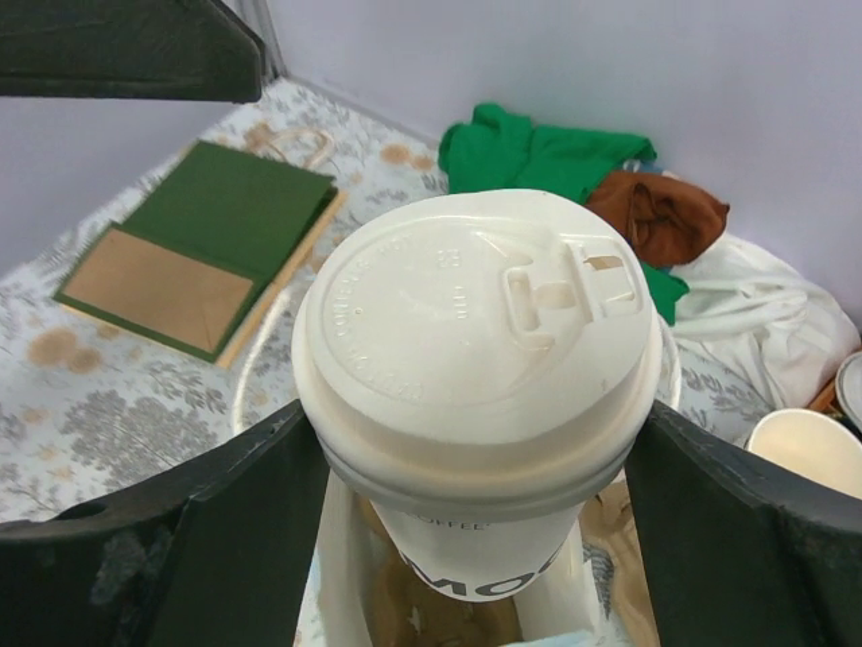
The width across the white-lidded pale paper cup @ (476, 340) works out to 8.1 centimetres.
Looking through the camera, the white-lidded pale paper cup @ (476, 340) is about 12.4 centimetres away.
